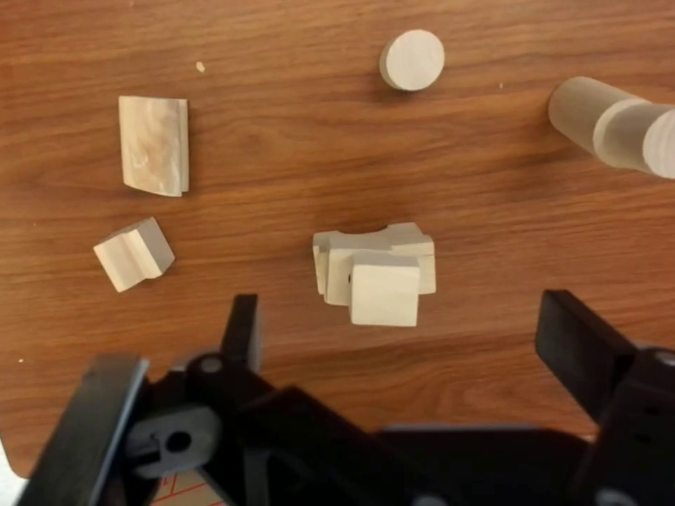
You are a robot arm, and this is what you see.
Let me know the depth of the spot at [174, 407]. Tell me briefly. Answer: Looks like 10.9 cm.
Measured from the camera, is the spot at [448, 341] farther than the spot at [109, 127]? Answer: yes
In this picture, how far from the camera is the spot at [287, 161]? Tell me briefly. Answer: Roughly 30.5 cm from the viewpoint.
